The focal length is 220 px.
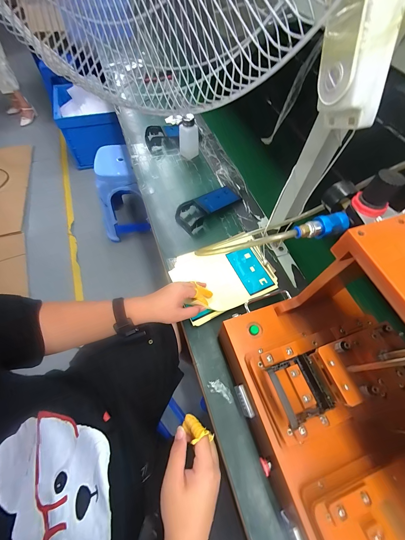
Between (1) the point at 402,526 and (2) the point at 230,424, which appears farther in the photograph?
(2) the point at 230,424

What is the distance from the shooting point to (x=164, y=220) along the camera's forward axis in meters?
0.70

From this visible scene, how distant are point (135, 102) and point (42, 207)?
4.206 feet

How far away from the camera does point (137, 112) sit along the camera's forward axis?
0.93m

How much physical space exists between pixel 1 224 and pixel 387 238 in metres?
2.18

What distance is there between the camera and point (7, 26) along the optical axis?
250 millimetres

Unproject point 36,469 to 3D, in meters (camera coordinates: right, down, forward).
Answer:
(-0.201, 0.242, 0.271)

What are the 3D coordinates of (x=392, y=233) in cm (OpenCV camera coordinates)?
(18.6, -3.6, 21.9)

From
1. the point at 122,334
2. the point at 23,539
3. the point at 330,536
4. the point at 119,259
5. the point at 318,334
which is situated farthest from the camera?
the point at 119,259

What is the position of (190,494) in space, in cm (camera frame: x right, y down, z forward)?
(-1.6, 28.7, 28.5)

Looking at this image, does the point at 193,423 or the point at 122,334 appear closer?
the point at 193,423

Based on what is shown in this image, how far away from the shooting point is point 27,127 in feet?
6.86

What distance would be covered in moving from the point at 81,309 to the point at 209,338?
27.5cm

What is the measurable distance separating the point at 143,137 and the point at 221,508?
1.11 m

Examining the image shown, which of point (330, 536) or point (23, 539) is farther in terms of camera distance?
point (330, 536)

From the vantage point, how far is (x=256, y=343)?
398mm

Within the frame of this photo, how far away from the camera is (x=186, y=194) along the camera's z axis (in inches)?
29.35

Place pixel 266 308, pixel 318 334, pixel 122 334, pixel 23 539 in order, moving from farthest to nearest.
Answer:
pixel 122 334 > pixel 266 308 > pixel 318 334 > pixel 23 539

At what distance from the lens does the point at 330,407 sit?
1.001ft

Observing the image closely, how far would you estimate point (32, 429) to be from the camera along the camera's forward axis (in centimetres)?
28.4

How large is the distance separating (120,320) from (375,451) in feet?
1.47

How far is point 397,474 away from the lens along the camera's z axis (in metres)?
0.29

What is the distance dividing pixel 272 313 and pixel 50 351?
1.379 feet
